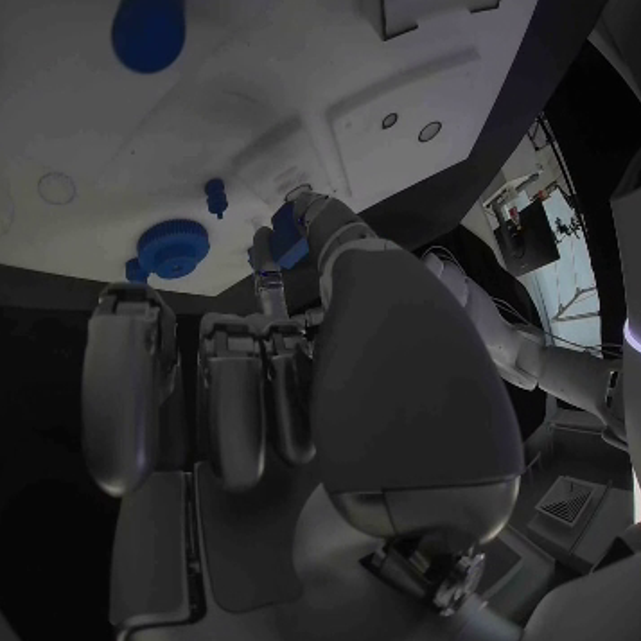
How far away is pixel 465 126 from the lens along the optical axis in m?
0.17

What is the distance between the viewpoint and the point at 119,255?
0.16m

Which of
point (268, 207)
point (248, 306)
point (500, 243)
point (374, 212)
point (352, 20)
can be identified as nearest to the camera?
point (352, 20)

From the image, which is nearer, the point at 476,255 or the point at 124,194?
the point at 124,194

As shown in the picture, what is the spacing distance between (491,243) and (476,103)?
1.46 meters

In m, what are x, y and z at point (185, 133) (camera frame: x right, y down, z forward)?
(-0.072, -0.078, 0.100)

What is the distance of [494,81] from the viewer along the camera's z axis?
0.415ft

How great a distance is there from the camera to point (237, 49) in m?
0.07

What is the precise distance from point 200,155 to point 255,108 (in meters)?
0.04

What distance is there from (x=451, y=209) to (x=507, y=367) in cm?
28.9

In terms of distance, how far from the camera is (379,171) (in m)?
0.20

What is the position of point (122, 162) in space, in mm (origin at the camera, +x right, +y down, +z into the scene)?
(-107, -65, 92)

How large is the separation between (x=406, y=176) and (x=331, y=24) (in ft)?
0.60

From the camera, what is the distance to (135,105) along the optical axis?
64 mm

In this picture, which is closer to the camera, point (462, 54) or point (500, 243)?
point (462, 54)

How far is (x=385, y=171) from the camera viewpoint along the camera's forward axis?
20.8 cm

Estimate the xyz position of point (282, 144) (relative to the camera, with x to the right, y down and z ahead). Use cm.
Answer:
(-2.4, -8.9, 13.5)

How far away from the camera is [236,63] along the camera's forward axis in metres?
0.08

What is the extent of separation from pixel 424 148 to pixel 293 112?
0.450 feet

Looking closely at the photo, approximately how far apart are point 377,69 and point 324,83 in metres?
0.03

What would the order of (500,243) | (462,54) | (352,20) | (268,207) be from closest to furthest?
(352,20), (462,54), (268,207), (500,243)

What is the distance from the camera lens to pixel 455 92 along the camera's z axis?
0.13 meters
